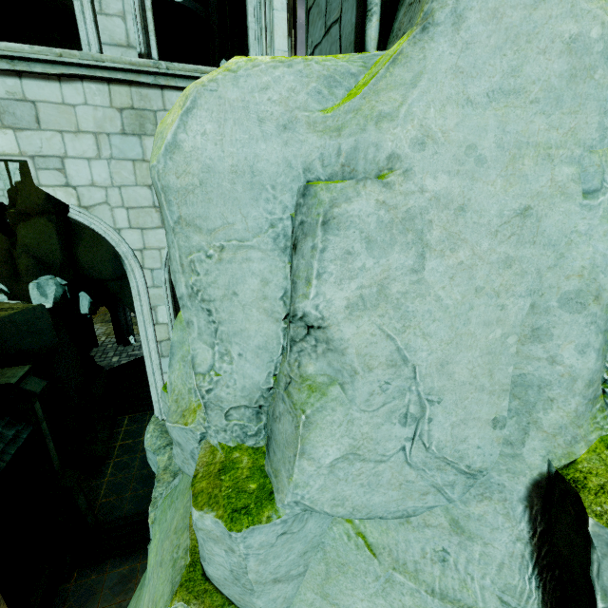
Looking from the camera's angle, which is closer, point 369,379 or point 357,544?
point 369,379

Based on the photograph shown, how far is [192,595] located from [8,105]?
7248 millimetres

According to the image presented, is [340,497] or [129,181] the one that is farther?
[129,181]

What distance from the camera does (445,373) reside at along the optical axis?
6.03ft

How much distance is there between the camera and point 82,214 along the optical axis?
5660 millimetres

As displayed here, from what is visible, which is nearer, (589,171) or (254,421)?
(589,171)

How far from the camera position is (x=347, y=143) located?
5.64ft

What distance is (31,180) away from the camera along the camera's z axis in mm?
16172

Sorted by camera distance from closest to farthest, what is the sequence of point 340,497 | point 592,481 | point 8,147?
point 592,481
point 340,497
point 8,147

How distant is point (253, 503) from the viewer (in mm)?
2094

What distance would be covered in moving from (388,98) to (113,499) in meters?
19.8

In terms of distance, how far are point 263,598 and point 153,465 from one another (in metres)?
6.08

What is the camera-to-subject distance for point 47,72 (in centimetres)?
488

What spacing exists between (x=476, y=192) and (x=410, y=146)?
1.47ft

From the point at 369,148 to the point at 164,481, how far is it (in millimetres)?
6776

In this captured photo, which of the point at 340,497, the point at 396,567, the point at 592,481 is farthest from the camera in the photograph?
the point at 396,567

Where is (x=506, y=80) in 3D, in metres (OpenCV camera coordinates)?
(1.08, -1.19, 1.61)

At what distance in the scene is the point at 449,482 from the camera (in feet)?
6.62

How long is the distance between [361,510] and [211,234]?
7.00ft

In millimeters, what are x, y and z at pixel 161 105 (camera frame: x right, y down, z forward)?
(-2601, -3604, 5531)

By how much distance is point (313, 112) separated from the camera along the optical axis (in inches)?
71.3

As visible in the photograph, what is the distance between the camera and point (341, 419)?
6.27 feet

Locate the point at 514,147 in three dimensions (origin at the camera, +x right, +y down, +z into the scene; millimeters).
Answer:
(1138, -845, 1644)
